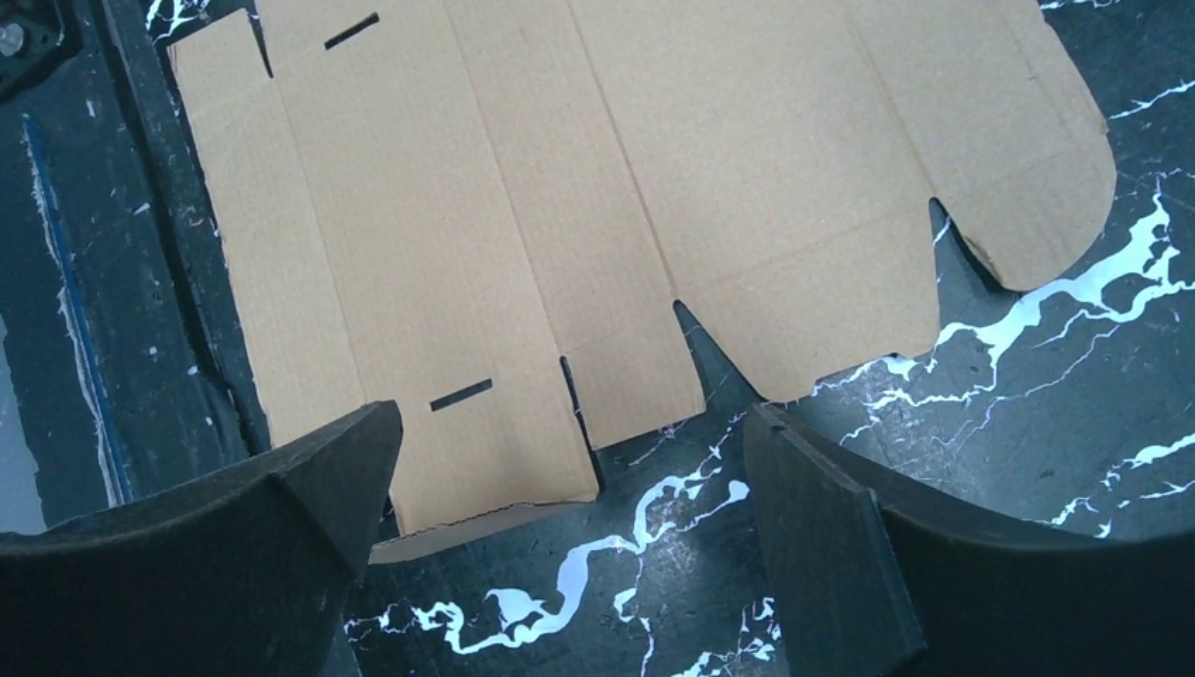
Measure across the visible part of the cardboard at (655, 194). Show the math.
Real size ~ 34.2 cm
Opposite edges: (239, 303), (1083, 84)
Apparent size = sqrt((1083 - 239)**2 + (303 - 84)**2) = 872 px
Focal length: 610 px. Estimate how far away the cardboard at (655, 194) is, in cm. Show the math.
Distance = focal length * real size / apparent size = 610 * 34.2 / 872 = 23.9 cm
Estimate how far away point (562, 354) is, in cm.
23.6
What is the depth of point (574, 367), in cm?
23.4
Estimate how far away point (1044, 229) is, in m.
0.191
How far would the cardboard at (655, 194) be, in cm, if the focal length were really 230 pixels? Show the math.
Distance = focal length * real size / apparent size = 230 * 34.2 / 872 = 9.0 cm
